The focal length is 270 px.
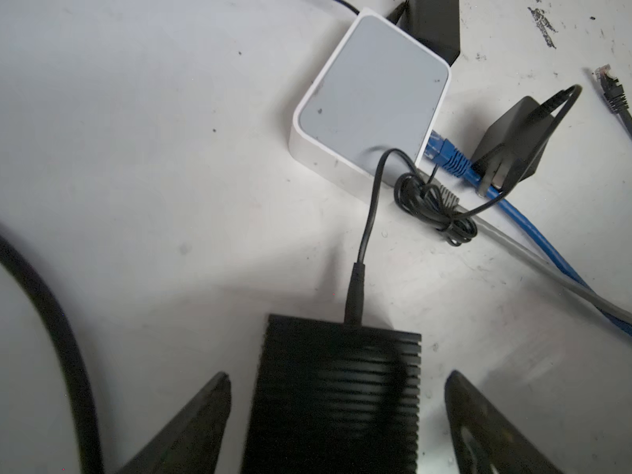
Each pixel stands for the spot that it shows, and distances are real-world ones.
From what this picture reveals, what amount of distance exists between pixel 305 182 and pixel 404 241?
65mm

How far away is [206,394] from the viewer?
8.5 centimetres

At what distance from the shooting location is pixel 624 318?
156 millimetres

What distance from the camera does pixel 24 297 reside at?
0.113 m

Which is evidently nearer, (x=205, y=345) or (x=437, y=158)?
(x=205, y=345)

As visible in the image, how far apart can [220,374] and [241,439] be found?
0.133ft

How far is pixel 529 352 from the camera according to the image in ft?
0.489

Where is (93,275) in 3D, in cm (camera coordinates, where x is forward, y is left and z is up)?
(11.9, 9.2, -1.5)

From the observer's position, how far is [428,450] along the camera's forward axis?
0.413ft

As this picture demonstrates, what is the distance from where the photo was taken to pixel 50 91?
13.4 cm

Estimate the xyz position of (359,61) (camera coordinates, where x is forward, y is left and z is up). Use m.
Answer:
(0.148, -0.025, 0.093)

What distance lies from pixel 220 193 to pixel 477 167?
0.500 feet

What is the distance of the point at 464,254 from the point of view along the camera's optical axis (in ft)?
0.513

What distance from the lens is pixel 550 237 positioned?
0.572 feet

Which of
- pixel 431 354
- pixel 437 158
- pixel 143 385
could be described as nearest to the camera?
pixel 143 385

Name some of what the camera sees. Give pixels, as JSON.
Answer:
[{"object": "grey cable", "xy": [574, 283]}]

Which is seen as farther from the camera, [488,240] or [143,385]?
[488,240]

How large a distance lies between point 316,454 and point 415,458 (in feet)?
0.128
